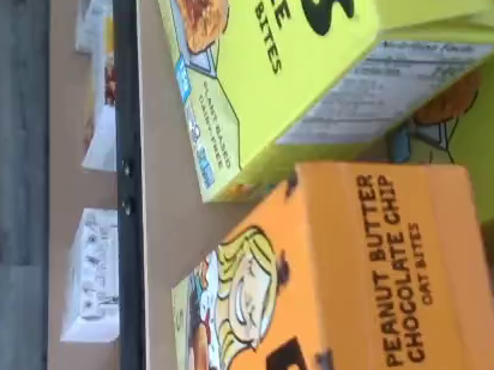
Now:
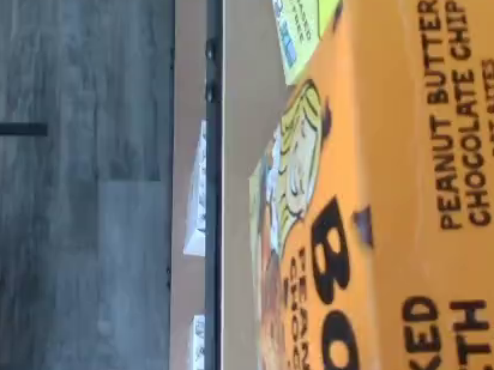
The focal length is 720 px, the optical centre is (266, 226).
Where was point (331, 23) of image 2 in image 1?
[284, 188]
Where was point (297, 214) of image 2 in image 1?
[247, 343]
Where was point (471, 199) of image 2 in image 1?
[409, 340]
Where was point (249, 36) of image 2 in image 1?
[167, 157]
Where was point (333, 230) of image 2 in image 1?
[294, 366]
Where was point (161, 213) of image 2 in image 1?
[35, 299]
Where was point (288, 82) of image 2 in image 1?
[205, 199]
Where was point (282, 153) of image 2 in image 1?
[221, 281]
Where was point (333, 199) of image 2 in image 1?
[293, 339]
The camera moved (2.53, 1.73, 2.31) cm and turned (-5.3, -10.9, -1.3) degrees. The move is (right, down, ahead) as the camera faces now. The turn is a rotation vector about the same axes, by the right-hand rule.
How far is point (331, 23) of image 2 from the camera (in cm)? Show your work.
Match in image 1: (284, 188)
Lens distortion: small
With the camera's turn undone = (284, 188) rotated by (5.3, 10.9, 1.3) degrees = (426, 121)
Disparity in y = 121 - 23 = 98 px
Pixels from centre = 121 - 226 = -105 px
Depth = (focal length · move down - pixels from centre · move ahead) / disparity = (720 · 1.73 - (-105) · 2.31) / 98 = (1245.6 - (-242.55)) / 98 = 1488.15 / 98 = 15.2 cm
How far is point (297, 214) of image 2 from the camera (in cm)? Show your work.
Match in image 1: (247, 343)
Lens distortion: small
With the camera's turn undone = (247, 343) rotated by (5.3, 10.9, 1.3) degrees = (383, 277)
Disparity in x = 383 - 297 = 86 px
Pixels from centre = 383 - 266 = 117 px
Depth = (focal length · move right - pixels from centre · move ahead) / disparity = (720 · 2.53 - 117 · 2.31) / 86 = (1821.6 - 270.27) / 86 = 1551.33 / 86 = 18.0 cm
